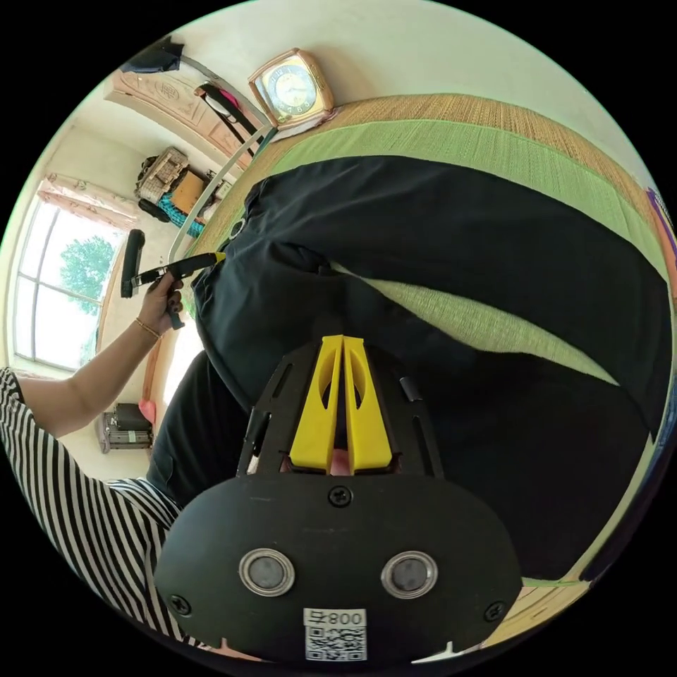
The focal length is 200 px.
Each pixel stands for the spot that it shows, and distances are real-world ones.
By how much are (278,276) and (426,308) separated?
7.53 inches

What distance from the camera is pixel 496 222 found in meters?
0.156

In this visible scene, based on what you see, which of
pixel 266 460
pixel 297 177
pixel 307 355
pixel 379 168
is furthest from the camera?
pixel 297 177

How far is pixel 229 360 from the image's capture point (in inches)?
10.97

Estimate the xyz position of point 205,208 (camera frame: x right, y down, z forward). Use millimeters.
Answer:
(-1350, -1348, 1402)

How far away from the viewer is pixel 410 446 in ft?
0.206

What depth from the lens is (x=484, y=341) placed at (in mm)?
161

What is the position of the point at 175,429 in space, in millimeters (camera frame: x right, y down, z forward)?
(-325, 165, 283)

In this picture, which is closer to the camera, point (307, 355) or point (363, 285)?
point (307, 355)

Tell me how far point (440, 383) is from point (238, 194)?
80.4 cm

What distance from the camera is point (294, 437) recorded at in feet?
0.217

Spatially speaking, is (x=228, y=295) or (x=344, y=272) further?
(x=228, y=295)

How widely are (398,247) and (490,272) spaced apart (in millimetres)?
101

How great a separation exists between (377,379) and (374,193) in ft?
0.839

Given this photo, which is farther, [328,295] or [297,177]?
[297,177]

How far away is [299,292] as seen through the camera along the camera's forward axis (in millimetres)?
234

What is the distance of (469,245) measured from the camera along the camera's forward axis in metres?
0.167

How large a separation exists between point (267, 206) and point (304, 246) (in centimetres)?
19.6

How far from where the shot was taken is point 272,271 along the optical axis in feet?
0.848

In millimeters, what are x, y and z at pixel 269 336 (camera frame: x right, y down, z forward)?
(-93, -10, 245)

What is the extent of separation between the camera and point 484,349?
0.159m

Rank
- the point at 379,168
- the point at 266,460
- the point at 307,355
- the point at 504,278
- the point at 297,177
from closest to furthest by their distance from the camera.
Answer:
the point at 266,460 < the point at 307,355 < the point at 504,278 < the point at 379,168 < the point at 297,177

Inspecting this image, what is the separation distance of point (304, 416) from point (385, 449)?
0.107ft
